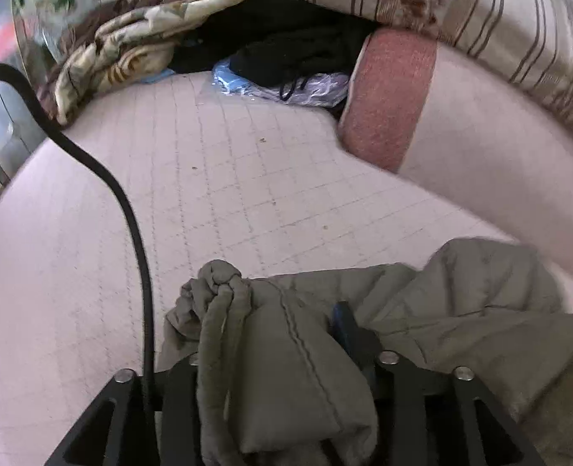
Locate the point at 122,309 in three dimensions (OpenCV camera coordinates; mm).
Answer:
(-148, 67, 189)

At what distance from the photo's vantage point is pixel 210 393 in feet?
0.208

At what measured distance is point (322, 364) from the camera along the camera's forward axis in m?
0.074

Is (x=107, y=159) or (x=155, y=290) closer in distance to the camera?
(x=155, y=290)

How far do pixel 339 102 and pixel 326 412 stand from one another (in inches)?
15.84

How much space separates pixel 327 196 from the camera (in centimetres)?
28.8

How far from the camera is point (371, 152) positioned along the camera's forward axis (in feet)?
1.122

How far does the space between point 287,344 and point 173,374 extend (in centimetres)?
4.1

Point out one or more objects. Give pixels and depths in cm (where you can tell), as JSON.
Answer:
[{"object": "pink quilted mattress", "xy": [233, 180], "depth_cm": 27.8}, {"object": "olive-grey padded jacket", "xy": [463, 298]}, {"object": "black cable", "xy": [137, 235]}, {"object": "patterned blanket", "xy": [120, 55], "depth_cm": 30.7}, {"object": "pink bolster", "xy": [484, 143], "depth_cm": 25.3}, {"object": "knotted drawstring", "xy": [220, 285]}]

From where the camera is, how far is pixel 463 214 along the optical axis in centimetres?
31.0

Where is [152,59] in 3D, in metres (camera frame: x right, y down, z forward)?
(-0.247, -0.320, 0.342)

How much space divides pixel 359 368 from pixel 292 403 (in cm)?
2.7

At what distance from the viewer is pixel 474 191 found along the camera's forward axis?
0.293 meters

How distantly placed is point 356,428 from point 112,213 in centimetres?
29.4

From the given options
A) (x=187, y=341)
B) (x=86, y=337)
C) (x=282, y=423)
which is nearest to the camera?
(x=282, y=423)

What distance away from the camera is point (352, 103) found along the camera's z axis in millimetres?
342

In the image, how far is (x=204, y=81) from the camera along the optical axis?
378 mm

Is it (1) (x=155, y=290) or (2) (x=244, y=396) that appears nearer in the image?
(2) (x=244, y=396)
